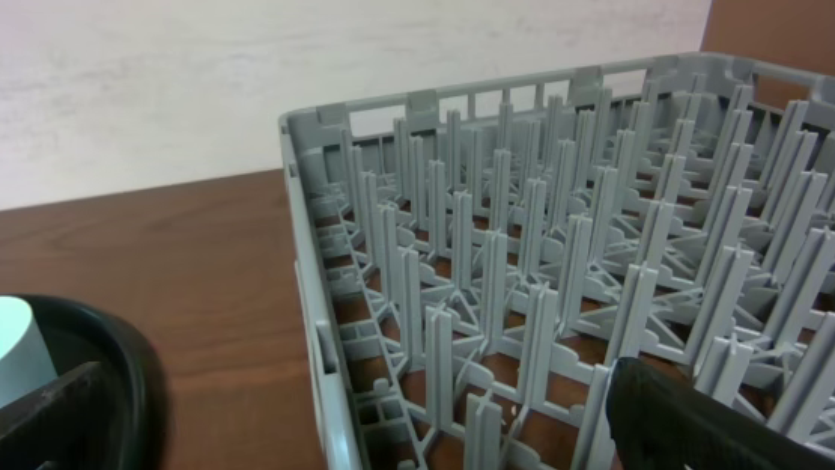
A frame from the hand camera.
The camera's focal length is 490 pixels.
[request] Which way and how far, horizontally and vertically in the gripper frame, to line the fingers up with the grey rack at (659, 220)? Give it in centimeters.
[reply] Move 18.1 cm to the right and 4.9 cm down.
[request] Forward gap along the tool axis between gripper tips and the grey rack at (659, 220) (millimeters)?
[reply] 198 mm in the pointing direction.
